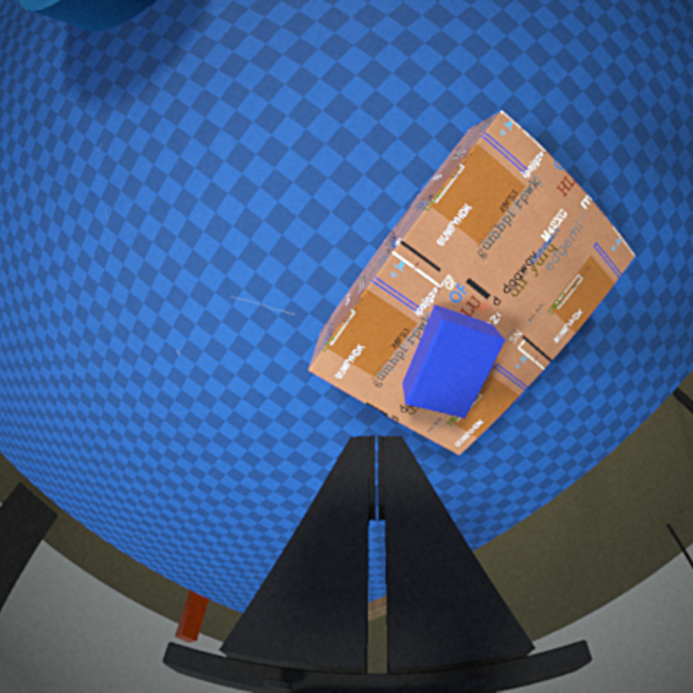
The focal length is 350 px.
Prompt: Specify the displacement of the fingertips to the spot at (259, 3), resolved along the gripper's left-right, up-down and forward-back axes. Give it in centimetres.
Response: left: 5.4 centimetres, then up: 18.1 centimetres, then forward: 6.4 centimetres

Prompt: Along the tool's pointing axis, how far past the tip is the block @ (451, 363) (centimetres)?
Response: 0.9 centimetres

Prompt: Along the tool's pointing axis, how far past the tip is the box @ (478, 266) (centimetres)?
Response: 2.5 centimetres

Prompt: side-to-side offset of the block @ (451, 363) from fingertips
Give it in centimetres.
Response: right: 2.5 centimetres

Prompt: what depth is the spot at (351, 22) at
Give it in centimetres.
Response: 10.8 centimetres

Prompt: Sideways move to line up with the box @ (478, 266), please. Give it in centimetres.
Response: right: 3.5 centimetres

